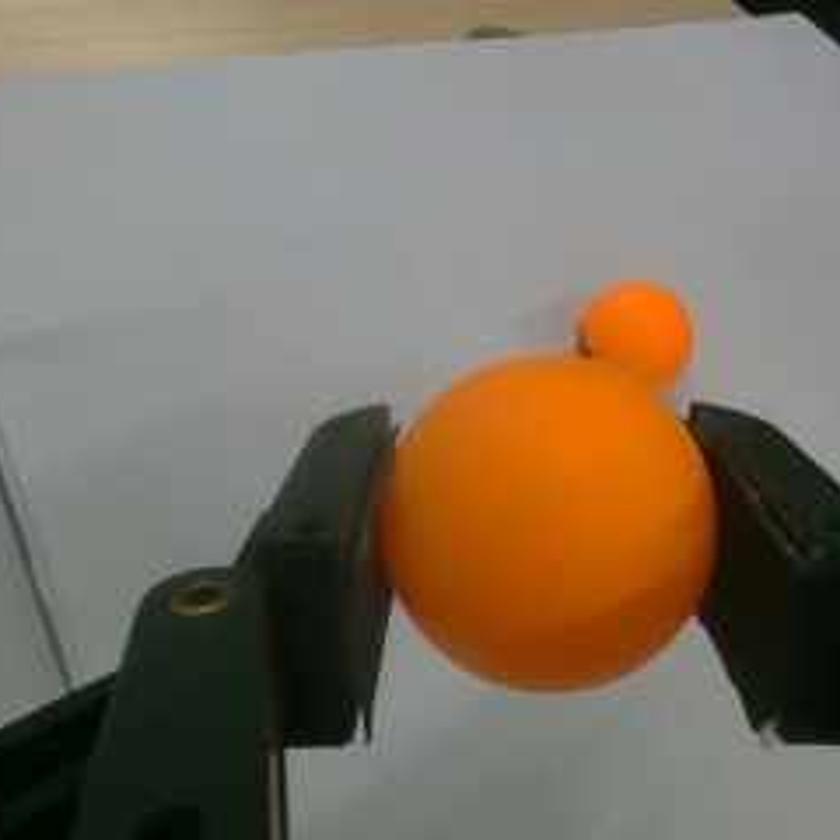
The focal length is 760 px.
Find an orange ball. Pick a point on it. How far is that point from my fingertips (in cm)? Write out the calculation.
Where the fingertips would meet: at (530, 470), depth ≈ 11.4 cm
Orange ball: at (638, 323), depth ≈ 24.8 cm
Ahead = object depth − fingertip depth = 24.8 − 11.4 = 13.4 cm
Right of the fingertips ≈ 4.7 cm
Down from the fingertips ≈ -3.9 cm
Distance = √(ahead² + right² + down²) = √(13.4² + 4.7² + (-3.9)²) = 14.7 cm
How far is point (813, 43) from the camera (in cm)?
51.0
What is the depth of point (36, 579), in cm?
18.6
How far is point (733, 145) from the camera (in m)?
0.403
